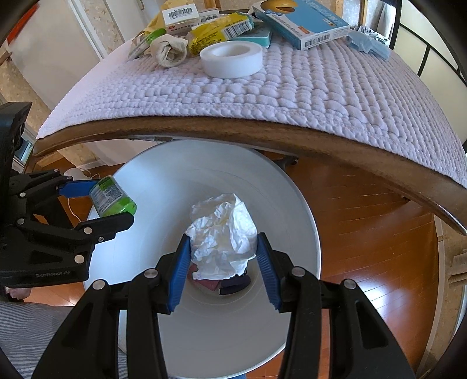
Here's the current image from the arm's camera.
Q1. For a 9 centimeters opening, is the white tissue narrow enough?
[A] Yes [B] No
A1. [A]

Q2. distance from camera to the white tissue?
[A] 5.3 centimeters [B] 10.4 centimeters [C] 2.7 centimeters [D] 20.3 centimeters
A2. [B]

